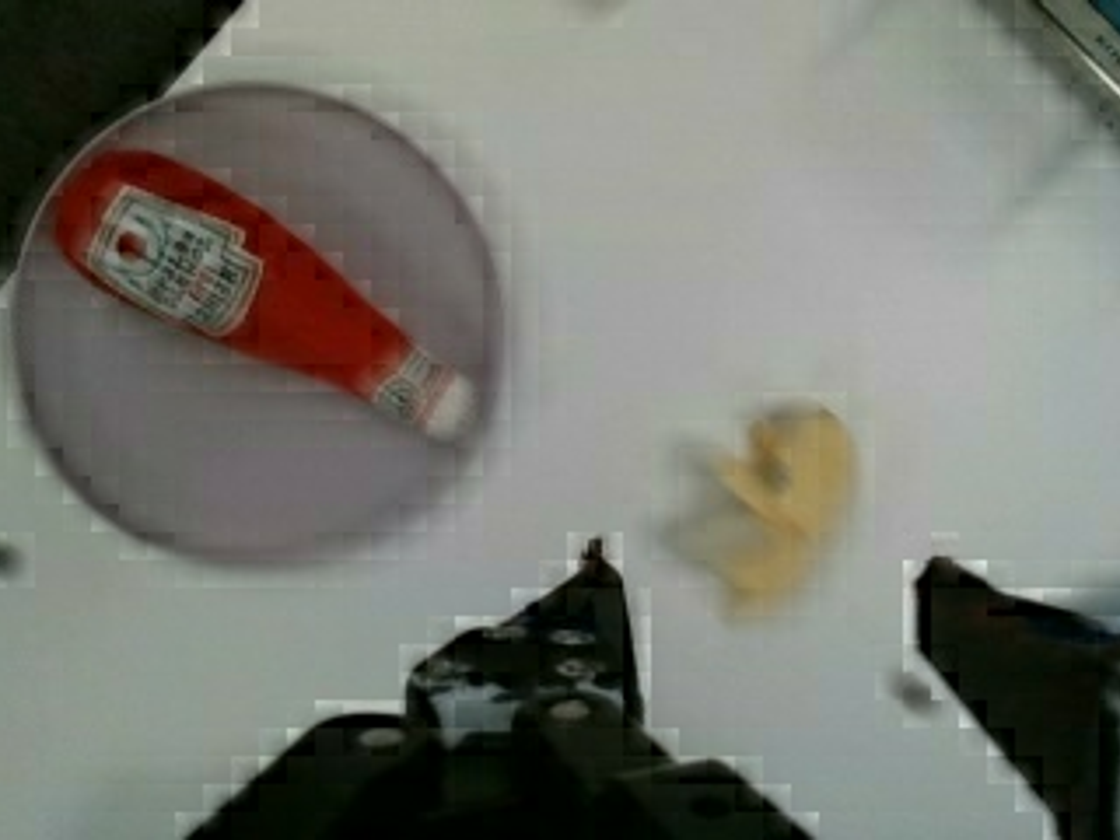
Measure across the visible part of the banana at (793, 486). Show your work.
Physical size ~ 9.7 cm
Opposite edges: (714, 566), (845, 435)
Size in the image = sqrt((845 - 714)**2 + (566 - 435)**2) = 185 px
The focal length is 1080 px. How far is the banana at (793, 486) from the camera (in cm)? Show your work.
Distance = focal length * physical size / size in the image = 1080 * 9.7 / 185 = 56.6 cm
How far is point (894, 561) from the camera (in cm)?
56.5
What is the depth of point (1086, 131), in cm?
57.6
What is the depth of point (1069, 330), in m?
0.573
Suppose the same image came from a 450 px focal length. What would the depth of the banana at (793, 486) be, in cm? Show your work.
Distance = focal length * physical size / size in the image = 450 * 9.7 / 185 = 23.6 cm
